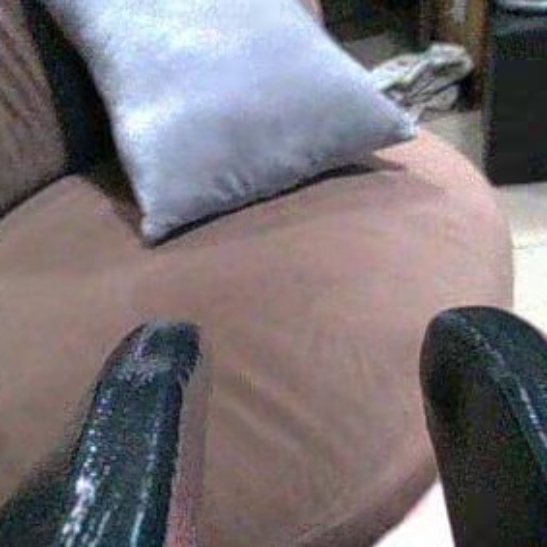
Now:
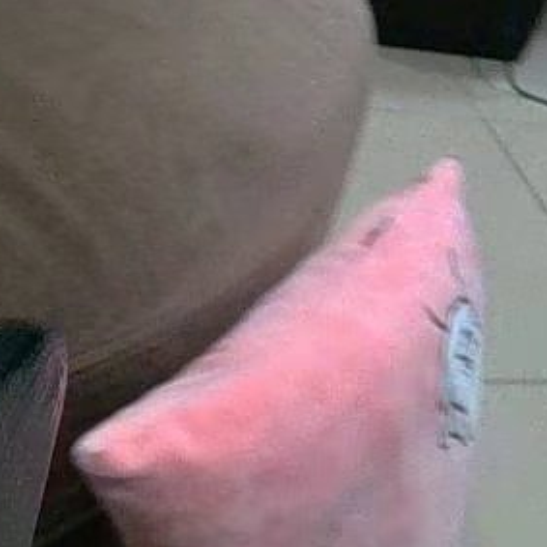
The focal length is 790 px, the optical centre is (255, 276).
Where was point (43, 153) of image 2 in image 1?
[289, 388]
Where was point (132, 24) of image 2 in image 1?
[328, 280]
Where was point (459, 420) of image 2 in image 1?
out of view
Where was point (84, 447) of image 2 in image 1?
out of view
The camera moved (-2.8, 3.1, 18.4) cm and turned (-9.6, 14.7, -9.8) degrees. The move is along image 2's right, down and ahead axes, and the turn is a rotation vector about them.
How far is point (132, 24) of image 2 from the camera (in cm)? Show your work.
In image 1: (328, 280)
Lens distortion: small
Without the rotation = (328, 280) rotated by (9.6, -14.7, 9.8) degrees = (134, 141)
Shift in y = 141 - 24 = 117 px
Pixels from centre = 141 - 276 = -135 px
Depth = (focal length * move down - pixels from centre * move ahead) / shift = (790 * 3.1 - (-135) * 18.4) / 117 = (2449 - (-2484)) / 117 = 4933 / 117 = 42.2 cm
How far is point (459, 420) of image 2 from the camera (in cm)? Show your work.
In image 1: out of view, so can't triangulate
Estimated depth ~ 41.3 cm
